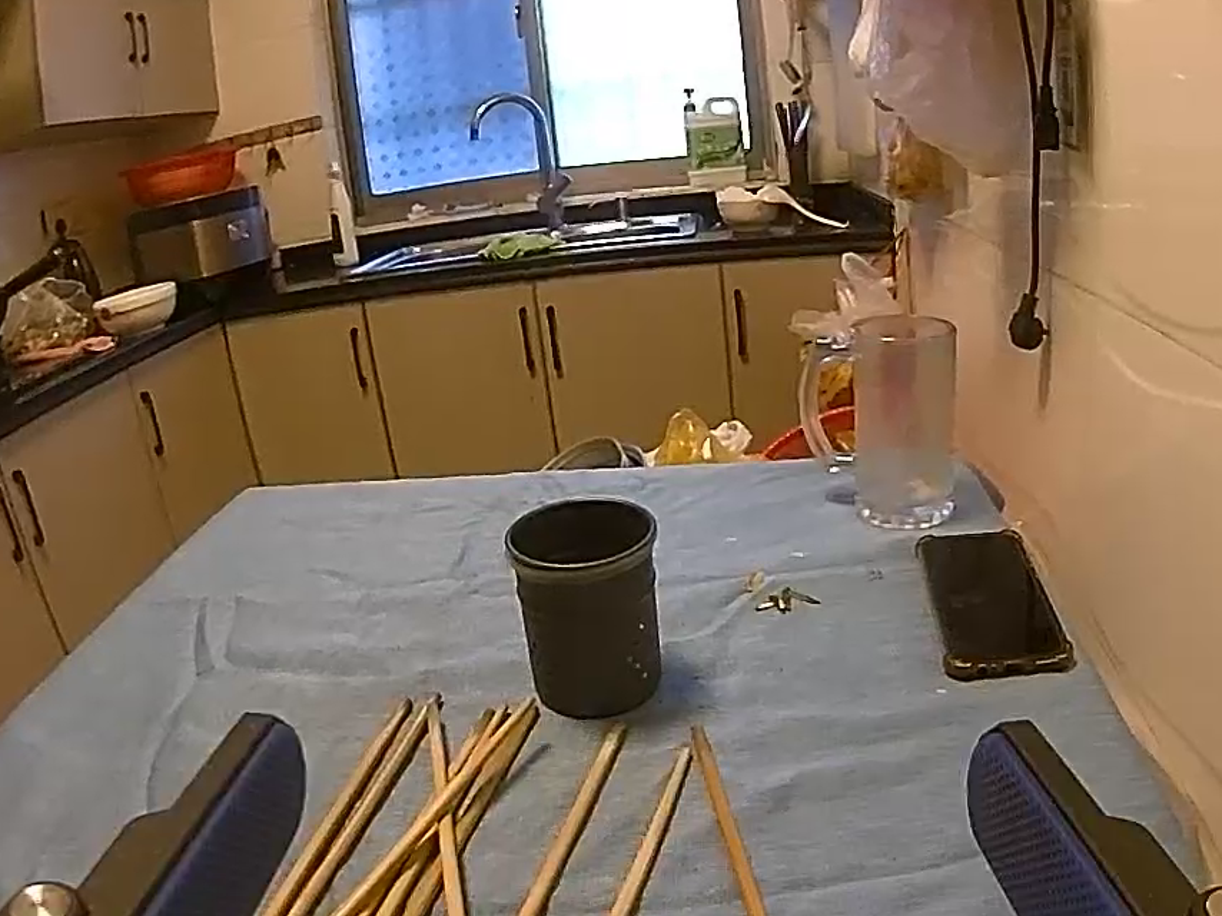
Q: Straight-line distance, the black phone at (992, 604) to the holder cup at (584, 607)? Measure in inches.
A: About 10.4 inches, straight-line.
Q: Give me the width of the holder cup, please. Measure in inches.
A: Around 2.8 inches, I'd say.
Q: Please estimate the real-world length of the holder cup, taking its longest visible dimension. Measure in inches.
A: Looks like 5.0 inches.
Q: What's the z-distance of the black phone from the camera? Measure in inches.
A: Looks like 20.5 inches.
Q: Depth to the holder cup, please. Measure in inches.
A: 17.7 inches.
